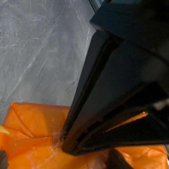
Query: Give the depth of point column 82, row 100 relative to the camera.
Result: 8.3 centimeters.
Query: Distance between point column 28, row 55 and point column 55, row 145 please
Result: 24.9 centimeters.
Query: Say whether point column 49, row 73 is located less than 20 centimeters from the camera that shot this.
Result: No.
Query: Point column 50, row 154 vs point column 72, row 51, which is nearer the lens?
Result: Point column 50, row 154.
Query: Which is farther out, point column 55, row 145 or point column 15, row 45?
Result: Point column 15, row 45.
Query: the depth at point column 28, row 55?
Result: 28.2 centimeters.
